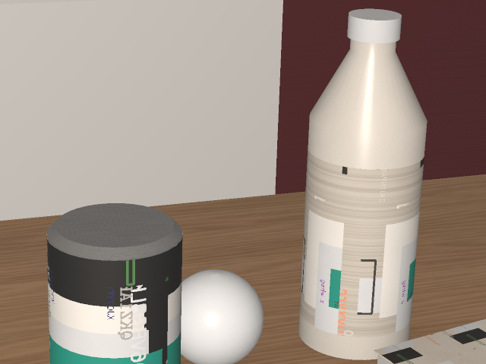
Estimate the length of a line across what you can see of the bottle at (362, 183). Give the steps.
Physical size ≈ 6.7 cm
Edges: (306, 181), (421, 187)
Size in pixels = √((421 − 306)² + (187 − 181)²) = 115 px
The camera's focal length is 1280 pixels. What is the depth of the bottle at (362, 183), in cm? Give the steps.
Distance from the camera = focal length × physical size / size in pixels = 1280 × 6.7 / 115 = 74.6 cm
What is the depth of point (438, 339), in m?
0.763
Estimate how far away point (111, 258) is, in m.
0.596
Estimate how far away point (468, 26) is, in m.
3.380
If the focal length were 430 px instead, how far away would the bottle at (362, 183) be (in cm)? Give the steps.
Distance from the camera = focal length × physical size / size in pixels = 430 × 6.7 / 115 = 25.1 cm
